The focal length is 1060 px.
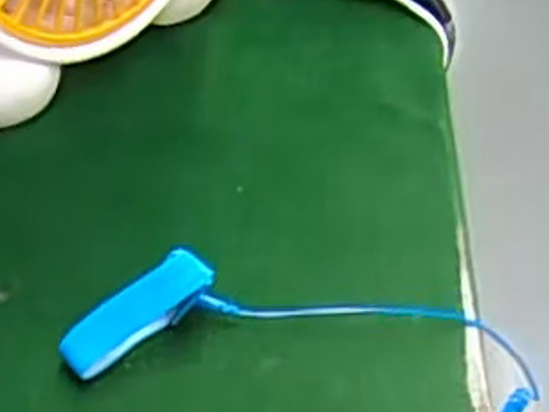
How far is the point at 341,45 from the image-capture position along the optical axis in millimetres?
666

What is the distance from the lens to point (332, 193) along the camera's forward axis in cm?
57.8

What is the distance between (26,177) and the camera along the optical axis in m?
0.568

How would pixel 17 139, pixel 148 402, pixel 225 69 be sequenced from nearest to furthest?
pixel 148 402 → pixel 17 139 → pixel 225 69

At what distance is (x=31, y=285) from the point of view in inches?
20.46

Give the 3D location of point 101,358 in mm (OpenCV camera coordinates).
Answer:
(-78, 69, 478)

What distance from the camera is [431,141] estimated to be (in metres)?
0.604

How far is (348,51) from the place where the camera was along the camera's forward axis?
66.2 cm

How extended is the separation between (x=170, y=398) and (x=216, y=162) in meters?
0.155

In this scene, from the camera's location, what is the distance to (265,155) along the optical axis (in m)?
0.596

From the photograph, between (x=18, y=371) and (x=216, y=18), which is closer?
(x=18, y=371)

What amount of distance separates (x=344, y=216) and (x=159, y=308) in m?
0.131

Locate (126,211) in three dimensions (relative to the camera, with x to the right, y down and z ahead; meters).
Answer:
(-0.078, 0.003, 0.559)

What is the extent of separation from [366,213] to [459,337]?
93 millimetres

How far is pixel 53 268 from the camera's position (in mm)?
527

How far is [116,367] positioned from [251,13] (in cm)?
29.3

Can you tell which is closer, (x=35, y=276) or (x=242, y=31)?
(x=35, y=276)

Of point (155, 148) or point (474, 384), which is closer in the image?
point (474, 384)

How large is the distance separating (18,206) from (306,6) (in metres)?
0.253

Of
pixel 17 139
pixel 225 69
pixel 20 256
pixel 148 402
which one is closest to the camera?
pixel 148 402

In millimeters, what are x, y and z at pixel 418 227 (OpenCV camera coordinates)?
(77, 11, 572)

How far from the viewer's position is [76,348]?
477mm

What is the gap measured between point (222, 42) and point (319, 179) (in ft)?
0.453
